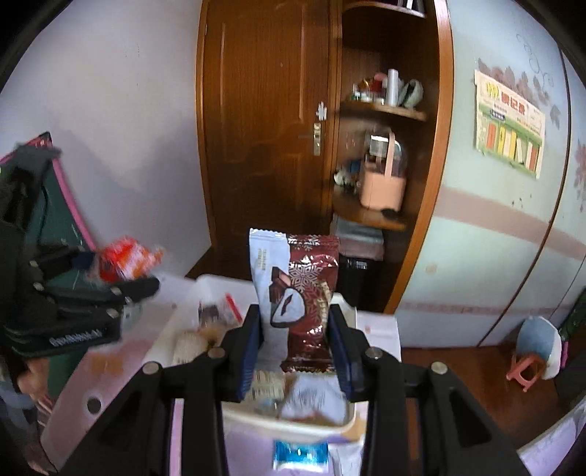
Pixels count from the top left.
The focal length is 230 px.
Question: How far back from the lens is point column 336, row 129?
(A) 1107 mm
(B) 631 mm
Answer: A

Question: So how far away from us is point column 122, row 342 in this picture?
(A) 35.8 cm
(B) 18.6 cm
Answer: A

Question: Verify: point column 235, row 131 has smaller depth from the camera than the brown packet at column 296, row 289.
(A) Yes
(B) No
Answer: B

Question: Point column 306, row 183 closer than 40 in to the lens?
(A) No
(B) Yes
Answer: A

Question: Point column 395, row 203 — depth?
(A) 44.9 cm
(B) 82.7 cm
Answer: B

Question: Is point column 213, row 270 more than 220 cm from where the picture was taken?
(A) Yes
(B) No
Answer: B

